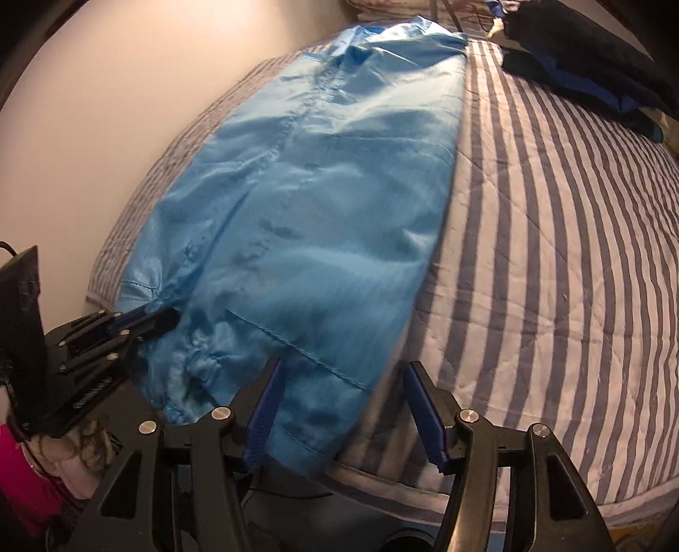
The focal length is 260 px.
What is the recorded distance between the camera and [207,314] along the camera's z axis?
15.0 centimetres

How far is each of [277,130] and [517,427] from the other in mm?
312

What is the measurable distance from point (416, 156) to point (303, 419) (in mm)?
185

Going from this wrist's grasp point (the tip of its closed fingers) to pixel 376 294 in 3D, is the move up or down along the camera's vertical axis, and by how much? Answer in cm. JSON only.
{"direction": "up", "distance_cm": 3.6}

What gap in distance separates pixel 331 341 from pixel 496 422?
98mm

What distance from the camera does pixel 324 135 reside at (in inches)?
7.73

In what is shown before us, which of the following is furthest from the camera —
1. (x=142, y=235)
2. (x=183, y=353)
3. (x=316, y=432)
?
(x=142, y=235)

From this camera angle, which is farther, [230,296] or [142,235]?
[142,235]

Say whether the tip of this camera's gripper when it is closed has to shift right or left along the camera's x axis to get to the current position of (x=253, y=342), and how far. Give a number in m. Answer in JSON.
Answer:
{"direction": "left", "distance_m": 0.048}

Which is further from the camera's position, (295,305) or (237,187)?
(237,187)

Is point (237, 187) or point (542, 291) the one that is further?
point (237, 187)

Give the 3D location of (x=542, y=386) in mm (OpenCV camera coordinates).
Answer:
(111, 51, 104)

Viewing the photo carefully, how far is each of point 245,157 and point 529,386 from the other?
0.933 feet

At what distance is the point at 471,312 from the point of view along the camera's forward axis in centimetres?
13.2

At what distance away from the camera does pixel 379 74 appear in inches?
9.27

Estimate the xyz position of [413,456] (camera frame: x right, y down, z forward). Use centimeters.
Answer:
(3.8, 8.4, 11.1)

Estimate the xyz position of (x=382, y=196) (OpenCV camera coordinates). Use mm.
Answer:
(28, -62, 160)

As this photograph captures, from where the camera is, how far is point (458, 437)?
0.066 m

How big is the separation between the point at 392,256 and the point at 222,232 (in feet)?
0.410

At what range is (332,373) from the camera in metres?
0.120

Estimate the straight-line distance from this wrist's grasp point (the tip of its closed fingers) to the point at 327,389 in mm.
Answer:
16

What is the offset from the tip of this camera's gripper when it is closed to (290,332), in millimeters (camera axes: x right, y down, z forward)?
(-26, -16, 2)

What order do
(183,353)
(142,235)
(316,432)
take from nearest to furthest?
(316,432) < (183,353) < (142,235)

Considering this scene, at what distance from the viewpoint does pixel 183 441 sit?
0.060 meters

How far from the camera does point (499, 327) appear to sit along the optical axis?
0.124 m

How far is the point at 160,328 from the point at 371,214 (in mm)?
164

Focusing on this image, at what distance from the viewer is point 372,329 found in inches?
4.90
